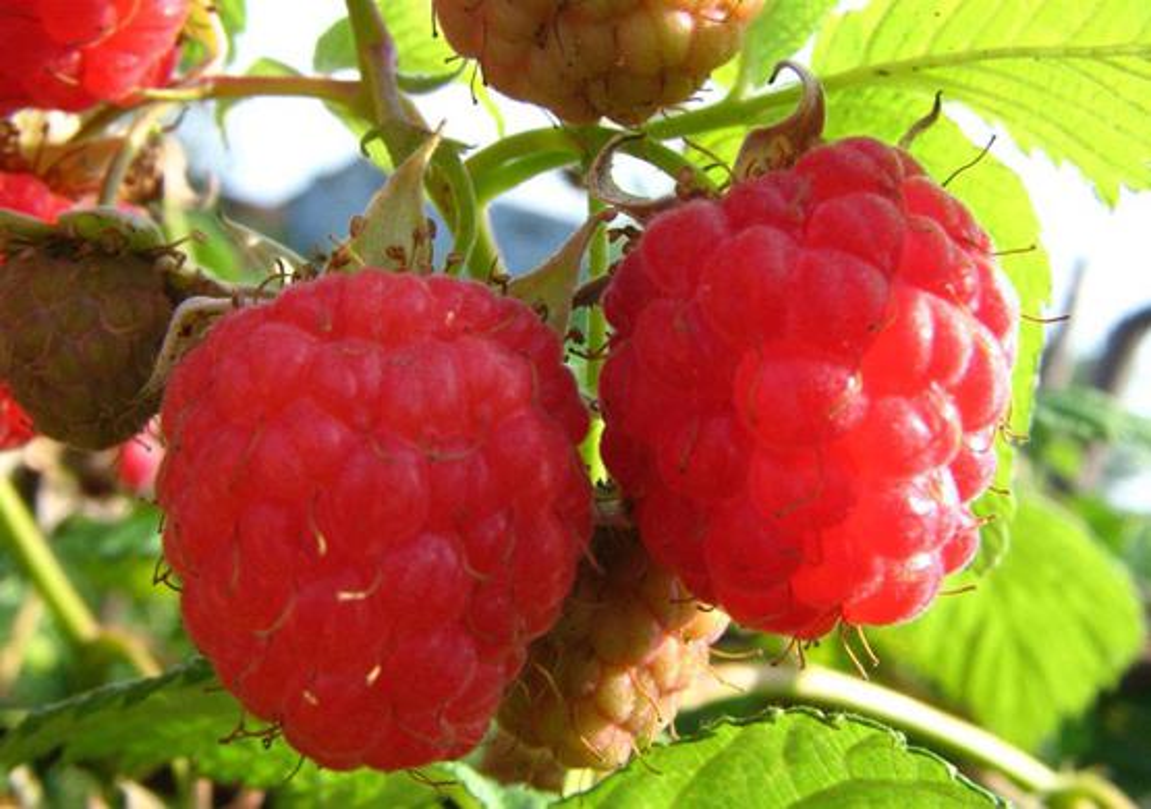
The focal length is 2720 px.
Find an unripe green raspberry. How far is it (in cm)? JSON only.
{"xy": [610, 660], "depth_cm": 14.5}
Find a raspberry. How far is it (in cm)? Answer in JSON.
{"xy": [374, 507], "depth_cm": 12.4}
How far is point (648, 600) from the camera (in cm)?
14.4
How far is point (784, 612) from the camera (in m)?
0.129
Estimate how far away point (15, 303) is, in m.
0.151
